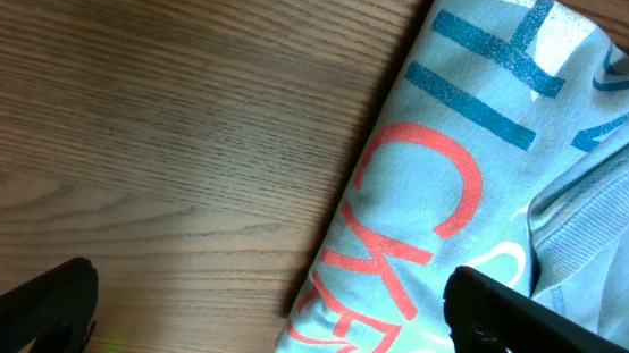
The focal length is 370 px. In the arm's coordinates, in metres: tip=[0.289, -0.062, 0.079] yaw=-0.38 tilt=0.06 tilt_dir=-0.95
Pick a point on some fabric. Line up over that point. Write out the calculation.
Fabric: at (491, 188)
Where the gripper would land: (263, 132)
Gap right in the picture ~ 0.093 m
Gap up in the picture ~ -0.008 m
Picture right, in the arm's axes = (cos(yaw), sin(yaw)) = (cos(-0.38), sin(-0.38)) = (0.929, -0.371)
Picture up, in the arm's axes = (-sin(yaw), cos(yaw)) = (0.371, 0.929)
Move = gap right * picture right + gap up * picture up = 0.093 * (0.929, -0.371) + (-0.008) * (0.371, 0.929) = (0.083, -0.042) m
New position = tip + move = (0.289, -0.062) + (0.083, -0.042) = (0.372, -0.104) m
Length of the move = sqrt(0.083**2 + (-0.042)**2) = 0.093 m
Lined up before the move (within 0.02 m)? 0.093 >= 0.02, so no
